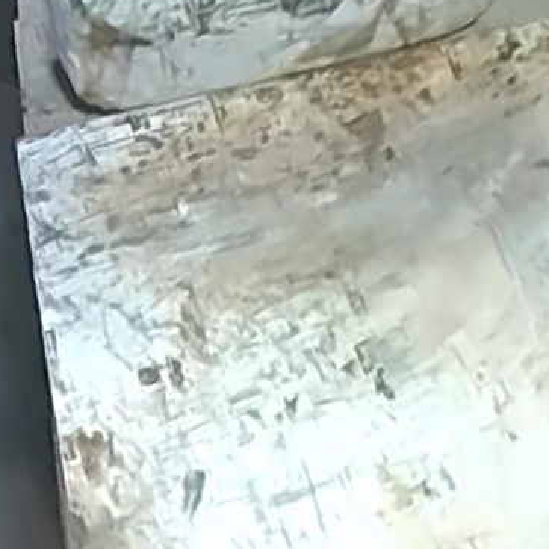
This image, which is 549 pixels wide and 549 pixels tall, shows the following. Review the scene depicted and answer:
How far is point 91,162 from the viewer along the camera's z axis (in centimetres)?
54.8

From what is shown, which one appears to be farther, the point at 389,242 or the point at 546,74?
the point at 546,74

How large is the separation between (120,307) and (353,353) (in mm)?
115

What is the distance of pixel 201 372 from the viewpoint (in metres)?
0.47

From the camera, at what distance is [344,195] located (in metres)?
0.53

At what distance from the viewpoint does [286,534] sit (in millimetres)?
427

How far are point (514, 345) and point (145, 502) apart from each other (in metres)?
0.18

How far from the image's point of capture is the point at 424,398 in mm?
459

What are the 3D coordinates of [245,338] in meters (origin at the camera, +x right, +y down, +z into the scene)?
(-0.014, 0.030, 0.481)

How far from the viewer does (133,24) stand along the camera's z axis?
1.671 ft

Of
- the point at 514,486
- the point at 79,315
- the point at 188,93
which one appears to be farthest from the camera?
the point at 188,93

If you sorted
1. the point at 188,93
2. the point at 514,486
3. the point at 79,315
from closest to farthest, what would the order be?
the point at 514,486
the point at 79,315
the point at 188,93

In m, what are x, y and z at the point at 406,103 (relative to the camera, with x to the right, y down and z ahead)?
(0.073, -0.095, 0.561)

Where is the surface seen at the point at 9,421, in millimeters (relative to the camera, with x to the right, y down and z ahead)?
(-402, 223, 1544)

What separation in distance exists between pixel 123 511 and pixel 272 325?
0.363 ft

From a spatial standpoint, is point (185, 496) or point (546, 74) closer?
point (185, 496)

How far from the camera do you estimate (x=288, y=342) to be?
0.48 m

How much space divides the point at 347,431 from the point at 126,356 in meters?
0.11

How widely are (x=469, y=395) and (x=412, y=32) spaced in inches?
8.76

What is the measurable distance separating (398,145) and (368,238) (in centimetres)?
6.4

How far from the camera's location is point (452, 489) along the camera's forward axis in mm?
433

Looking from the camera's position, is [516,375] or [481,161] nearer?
[516,375]

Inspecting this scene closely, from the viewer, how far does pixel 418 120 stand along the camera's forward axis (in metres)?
0.55
